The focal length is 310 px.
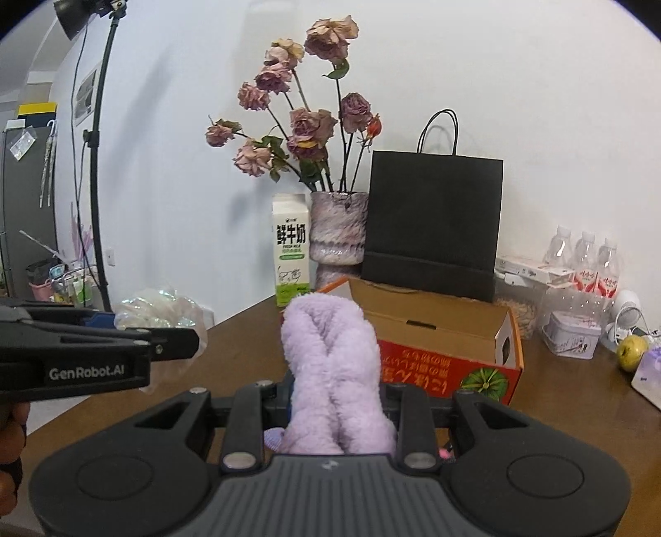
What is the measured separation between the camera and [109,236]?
123.9 cm

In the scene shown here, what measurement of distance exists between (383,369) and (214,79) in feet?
3.204

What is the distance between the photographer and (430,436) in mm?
66

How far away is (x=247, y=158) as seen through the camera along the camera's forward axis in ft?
1.672

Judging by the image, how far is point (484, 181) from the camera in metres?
0.457

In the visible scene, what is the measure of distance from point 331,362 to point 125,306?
0.139 meters

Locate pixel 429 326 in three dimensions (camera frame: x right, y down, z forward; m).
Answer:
(0.189, 0.055, 0.567)

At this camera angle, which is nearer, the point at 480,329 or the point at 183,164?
the point at 480,329

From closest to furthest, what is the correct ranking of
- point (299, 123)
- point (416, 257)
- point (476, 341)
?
point (299, 123) < point (476, 341) < point (416, 257)

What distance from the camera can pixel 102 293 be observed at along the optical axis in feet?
2.168

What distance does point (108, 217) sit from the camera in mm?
1204

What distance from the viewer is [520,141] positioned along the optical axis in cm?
49.0

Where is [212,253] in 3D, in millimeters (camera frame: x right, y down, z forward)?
(-387, -143, 942)

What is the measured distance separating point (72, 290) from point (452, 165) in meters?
1.727

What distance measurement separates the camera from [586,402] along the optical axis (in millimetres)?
319

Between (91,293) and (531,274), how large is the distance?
1.895 m

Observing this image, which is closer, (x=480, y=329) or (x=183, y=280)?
(x=480, y=329)

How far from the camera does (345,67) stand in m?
0.372

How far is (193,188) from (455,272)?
0.840m

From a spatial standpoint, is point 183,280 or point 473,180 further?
point 183,280

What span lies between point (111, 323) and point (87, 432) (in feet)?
0.755

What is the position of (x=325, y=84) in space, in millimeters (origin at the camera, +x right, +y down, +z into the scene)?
(-14, -526, 628)

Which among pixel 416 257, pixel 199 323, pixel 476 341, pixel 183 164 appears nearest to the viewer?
pixel 199 323
